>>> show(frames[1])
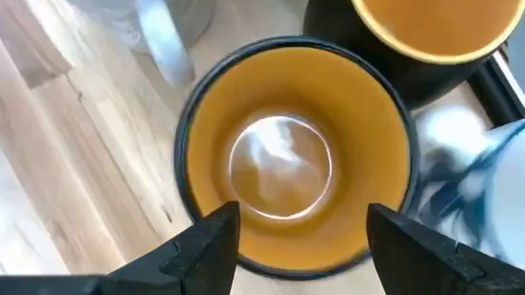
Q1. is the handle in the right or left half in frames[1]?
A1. Left

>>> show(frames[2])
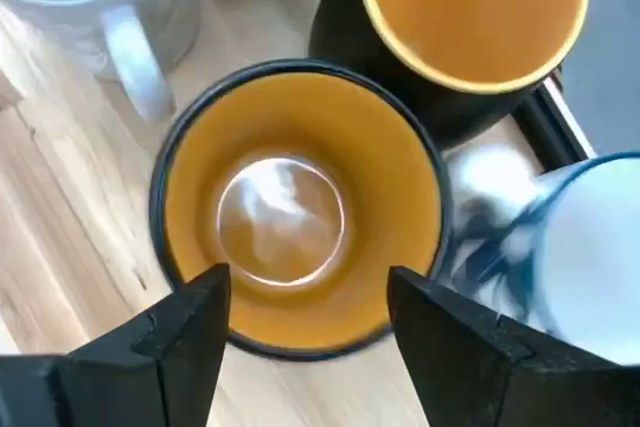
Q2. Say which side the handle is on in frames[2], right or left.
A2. Left

